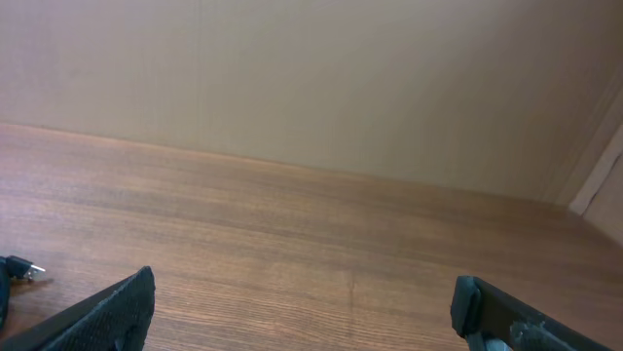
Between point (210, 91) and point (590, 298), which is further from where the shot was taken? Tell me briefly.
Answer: Depth comparison of point (590, 298) and point (210, 91): the farther is point (210, 91).
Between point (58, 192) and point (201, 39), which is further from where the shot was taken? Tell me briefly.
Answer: Depth comparison of point (201, 39) and point (58, 192): the farther is point (201, 39).
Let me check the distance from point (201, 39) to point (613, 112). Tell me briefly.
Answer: distance from point (201, 39) to point (613, 112) is roughly 29.6 in
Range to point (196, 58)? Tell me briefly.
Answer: Point (196, 58) has a depth from the camera of 22.1 in.
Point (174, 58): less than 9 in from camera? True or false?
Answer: False.
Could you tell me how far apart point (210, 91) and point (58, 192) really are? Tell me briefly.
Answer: The segment joining point (210, 91) and point (58, 192) has a length of 11.3 in.
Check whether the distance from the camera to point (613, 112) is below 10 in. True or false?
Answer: False.
